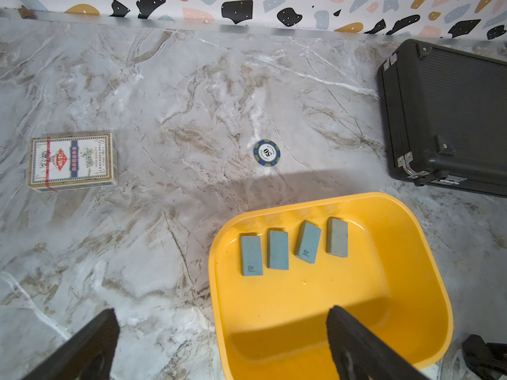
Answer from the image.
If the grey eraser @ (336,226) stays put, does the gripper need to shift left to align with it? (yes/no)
No
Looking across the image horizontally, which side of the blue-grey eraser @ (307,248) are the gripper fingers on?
Left
